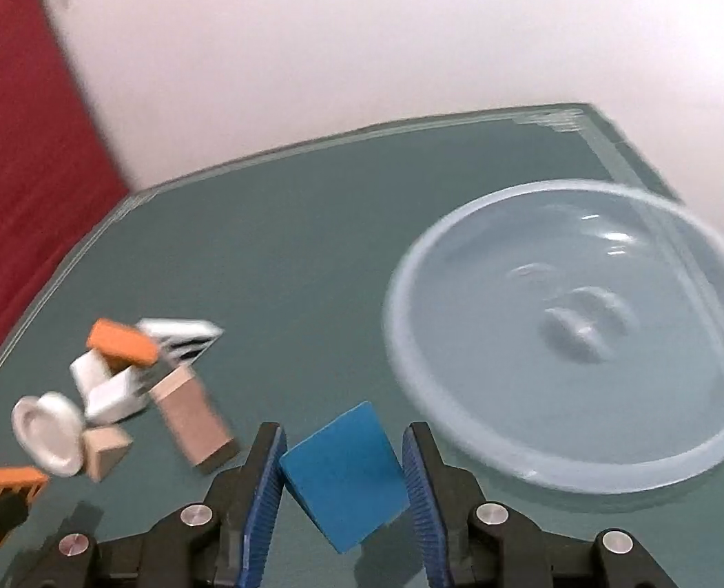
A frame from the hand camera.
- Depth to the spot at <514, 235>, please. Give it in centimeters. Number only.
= 27.5
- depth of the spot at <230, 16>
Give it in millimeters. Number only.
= 493
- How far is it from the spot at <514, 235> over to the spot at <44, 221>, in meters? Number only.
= 0.630
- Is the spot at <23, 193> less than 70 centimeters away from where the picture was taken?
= yes
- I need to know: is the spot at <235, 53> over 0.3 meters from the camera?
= yes
